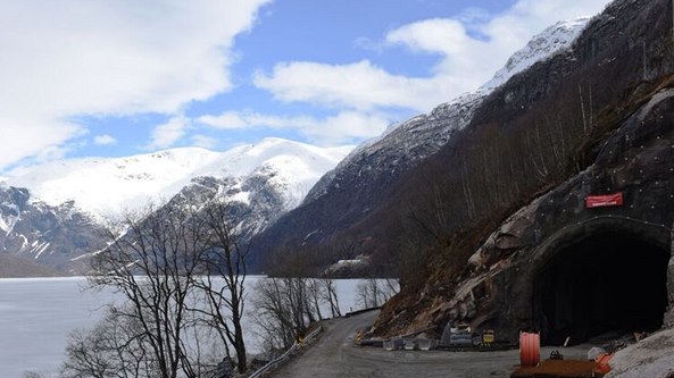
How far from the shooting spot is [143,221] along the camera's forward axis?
3841cm

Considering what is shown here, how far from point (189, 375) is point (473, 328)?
1782 cm

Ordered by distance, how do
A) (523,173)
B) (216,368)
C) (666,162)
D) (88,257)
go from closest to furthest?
(666,162) → (88,257) → (216,368) → (523,173)

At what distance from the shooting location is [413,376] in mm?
23611

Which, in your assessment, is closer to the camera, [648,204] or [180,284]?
[648,204]

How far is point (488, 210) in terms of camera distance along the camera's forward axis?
203ft

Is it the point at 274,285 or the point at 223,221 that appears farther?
the point at 274,285

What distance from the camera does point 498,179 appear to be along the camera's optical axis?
201ft

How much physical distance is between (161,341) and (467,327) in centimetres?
1707

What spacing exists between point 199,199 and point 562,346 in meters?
27.2

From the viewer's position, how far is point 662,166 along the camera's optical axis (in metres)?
28.3

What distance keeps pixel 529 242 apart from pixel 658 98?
29.2ft

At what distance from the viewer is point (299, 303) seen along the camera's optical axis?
67078 millimetres

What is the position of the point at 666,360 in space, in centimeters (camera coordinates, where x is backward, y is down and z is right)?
(-1010, 270, 519)

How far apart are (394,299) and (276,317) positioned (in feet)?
77.6

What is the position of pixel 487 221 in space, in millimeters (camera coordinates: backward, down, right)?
(-40959, 2110, 9589)

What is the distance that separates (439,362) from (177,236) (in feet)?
61.4

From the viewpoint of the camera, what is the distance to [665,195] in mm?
28031

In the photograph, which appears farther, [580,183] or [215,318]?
[215,318]

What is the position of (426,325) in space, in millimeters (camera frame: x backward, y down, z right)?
(-35379, 7548, 4967)

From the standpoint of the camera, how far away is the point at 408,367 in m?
26.3

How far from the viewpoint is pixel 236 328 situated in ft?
127

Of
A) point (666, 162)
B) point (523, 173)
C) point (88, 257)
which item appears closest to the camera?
point (666, 162)
